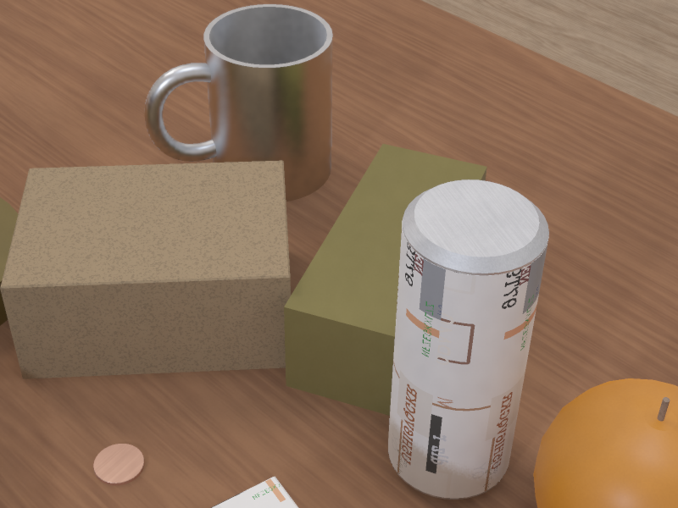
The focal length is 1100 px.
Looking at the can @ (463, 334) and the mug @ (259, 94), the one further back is the mug.
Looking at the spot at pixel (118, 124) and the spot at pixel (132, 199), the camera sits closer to the spot at pixel (132, 199).
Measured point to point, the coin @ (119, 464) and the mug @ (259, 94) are 0.208m apart.
